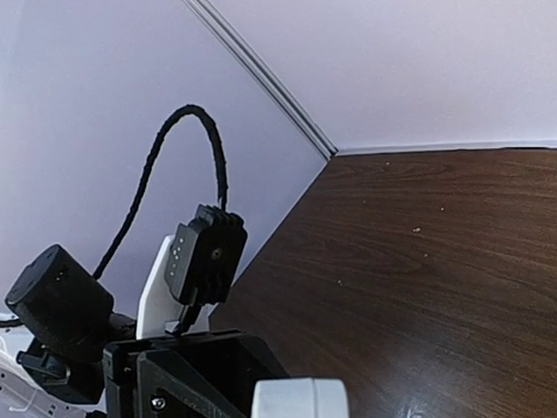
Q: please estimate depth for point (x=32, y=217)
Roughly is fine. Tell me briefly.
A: The depth is 66 cm.
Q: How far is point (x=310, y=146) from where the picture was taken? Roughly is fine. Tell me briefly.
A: It's 96 cm away.
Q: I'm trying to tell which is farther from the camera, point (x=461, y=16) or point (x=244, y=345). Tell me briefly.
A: The farther one is point (x=461, y=16).
